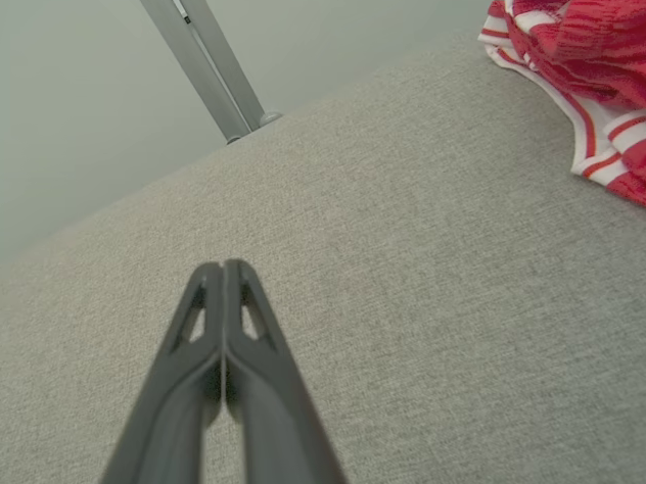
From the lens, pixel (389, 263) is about 0.25 meters away.
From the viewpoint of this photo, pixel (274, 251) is 0.29 meters away.
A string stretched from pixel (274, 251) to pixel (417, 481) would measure 0.14 meters.
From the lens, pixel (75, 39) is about 0.57 meters away.
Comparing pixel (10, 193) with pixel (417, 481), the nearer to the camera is pixel (417, 481).
